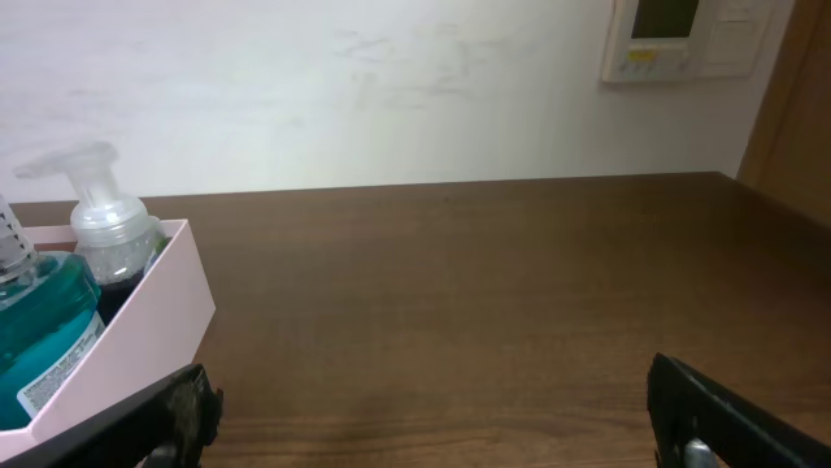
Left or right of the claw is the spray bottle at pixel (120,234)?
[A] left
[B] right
A

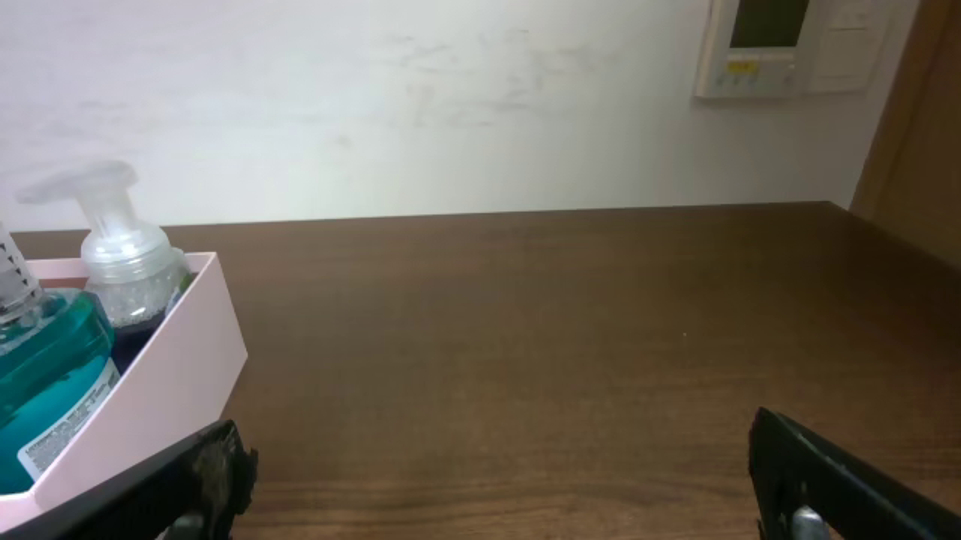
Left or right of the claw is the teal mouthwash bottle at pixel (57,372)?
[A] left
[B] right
A

